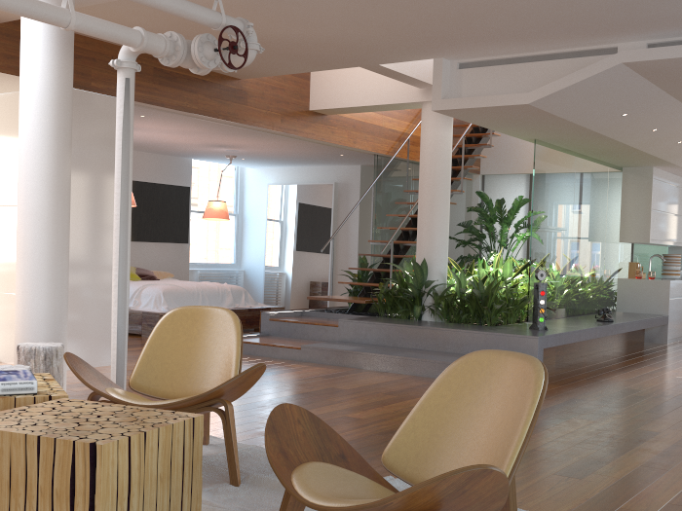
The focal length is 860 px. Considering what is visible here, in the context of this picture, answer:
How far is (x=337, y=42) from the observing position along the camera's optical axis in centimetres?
695

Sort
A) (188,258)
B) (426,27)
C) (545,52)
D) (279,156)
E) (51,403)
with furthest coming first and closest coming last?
(188,258), (279,156), (545,52), (426,27), (51,403)

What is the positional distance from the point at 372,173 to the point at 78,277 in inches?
272

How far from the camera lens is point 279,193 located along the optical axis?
13.8 metres

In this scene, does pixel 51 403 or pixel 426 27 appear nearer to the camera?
pixel 51 403

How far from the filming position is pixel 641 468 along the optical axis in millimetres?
4287

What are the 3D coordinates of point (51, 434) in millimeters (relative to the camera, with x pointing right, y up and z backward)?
(-788, -488, -2355)

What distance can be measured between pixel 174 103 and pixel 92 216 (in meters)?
1.39

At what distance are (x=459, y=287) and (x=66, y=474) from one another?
22.0ft

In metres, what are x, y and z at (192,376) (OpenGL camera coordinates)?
(-0.73, -0.60, -4.26)

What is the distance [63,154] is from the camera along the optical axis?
18.5 ft

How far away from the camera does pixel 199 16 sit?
516 cm

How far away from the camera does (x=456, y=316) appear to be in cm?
857

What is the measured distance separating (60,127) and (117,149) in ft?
1.80

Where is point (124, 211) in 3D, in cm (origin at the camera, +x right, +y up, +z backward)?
(-135, 27, -544)

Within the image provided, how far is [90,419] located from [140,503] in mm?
325

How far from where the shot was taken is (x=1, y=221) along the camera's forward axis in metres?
7.39

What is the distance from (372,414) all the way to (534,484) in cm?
174

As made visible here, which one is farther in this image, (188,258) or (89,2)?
(188,258)

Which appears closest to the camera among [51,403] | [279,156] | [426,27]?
[51,403]

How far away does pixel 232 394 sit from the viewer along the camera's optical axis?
394 centimetres

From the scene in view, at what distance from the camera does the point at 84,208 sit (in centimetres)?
712
